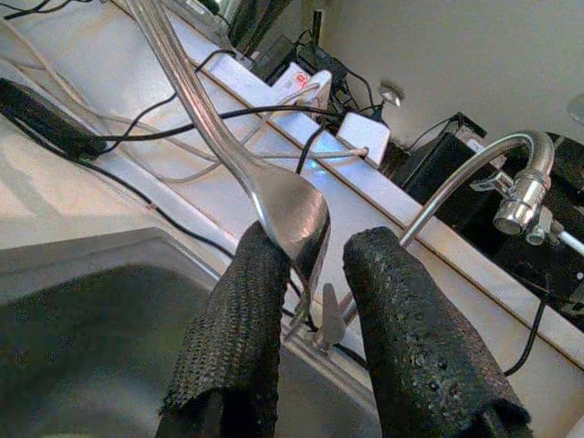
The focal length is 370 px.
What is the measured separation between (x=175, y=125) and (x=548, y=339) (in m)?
0.60

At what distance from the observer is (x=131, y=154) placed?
0.52m

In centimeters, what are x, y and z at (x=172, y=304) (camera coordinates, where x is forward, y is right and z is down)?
(40.0, -12.8, 9.8)

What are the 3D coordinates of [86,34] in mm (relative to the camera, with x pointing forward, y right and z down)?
(516, -290, -260)

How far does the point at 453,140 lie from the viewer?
1.952 feet

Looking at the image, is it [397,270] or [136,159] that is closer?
[397,270]

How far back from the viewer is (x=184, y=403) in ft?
0.18

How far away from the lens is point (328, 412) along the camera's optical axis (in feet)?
1.38

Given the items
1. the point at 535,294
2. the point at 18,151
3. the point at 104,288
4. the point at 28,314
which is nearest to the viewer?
the point at 28,314

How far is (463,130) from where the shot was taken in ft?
2.02

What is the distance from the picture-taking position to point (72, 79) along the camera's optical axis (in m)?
0.52

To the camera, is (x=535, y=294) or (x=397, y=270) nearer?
(x=397, y=270)

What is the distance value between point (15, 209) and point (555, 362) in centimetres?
66.5

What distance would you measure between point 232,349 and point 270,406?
13 millimetres

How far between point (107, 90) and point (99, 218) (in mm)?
237

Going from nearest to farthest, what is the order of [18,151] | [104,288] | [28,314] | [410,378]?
[410,378], [28,314], [104,288], [18,151]

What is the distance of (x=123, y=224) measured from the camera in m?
0.40

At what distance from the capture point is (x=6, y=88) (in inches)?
17.80

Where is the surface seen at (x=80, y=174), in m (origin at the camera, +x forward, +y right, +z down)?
(0.444, -0.256, -0.050)

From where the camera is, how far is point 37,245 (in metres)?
0.26

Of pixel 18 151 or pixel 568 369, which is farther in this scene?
pixel 568 369

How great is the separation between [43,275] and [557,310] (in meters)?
0.62

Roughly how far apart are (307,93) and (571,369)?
535 millimetres
